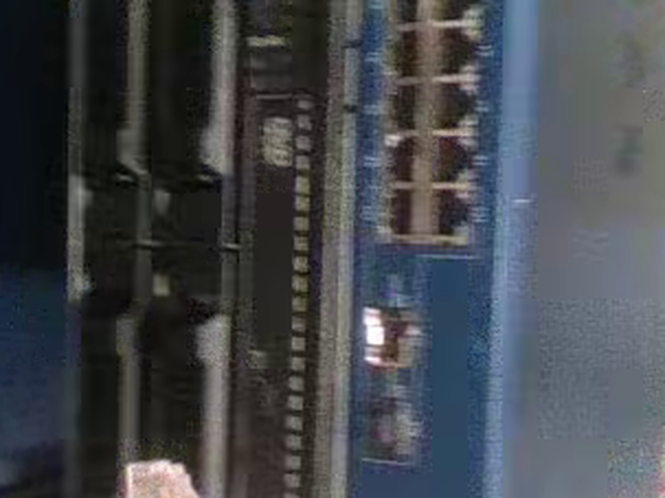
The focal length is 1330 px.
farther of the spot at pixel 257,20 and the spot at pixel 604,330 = The spot at pixel 604,330.
